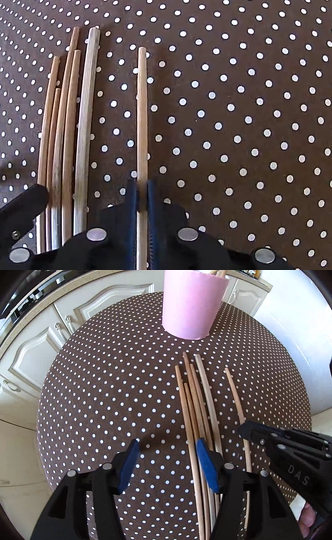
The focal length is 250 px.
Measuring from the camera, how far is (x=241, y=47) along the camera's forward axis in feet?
0.45

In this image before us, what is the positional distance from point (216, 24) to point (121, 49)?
63mm

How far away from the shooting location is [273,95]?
12.8 centimetres

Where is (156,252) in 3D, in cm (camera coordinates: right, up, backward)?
(-0.3, -3.9, -7.6)

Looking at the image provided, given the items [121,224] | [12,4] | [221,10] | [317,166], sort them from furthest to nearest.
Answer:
[12,4]
[221,10]
[317,166]
[121,224]

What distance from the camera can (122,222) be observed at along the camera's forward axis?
8.8 cm

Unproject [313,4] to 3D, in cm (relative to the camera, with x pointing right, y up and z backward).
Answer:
(10.2, 8.5, -12.9)

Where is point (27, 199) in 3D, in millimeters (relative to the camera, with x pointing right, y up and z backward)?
(-71, -34, -111)

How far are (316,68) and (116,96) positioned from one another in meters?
0.12

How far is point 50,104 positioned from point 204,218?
0.393 feet

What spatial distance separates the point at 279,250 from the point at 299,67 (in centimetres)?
10.1

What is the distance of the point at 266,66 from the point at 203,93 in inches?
1.61

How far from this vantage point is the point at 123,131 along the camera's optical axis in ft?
0.47

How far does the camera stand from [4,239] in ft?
0.27

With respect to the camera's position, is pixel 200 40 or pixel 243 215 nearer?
pixel 243 215

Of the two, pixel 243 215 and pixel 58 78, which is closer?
pixel 243 215

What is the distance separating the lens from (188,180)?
0.13 metres

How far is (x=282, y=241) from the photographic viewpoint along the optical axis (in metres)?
0.11

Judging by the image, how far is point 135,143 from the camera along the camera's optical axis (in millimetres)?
140

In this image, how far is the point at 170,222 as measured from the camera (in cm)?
8.9

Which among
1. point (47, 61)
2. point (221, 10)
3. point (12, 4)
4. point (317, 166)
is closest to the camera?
point (317, 166)

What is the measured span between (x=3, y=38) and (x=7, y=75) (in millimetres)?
48

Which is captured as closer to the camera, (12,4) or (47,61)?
(47,61)
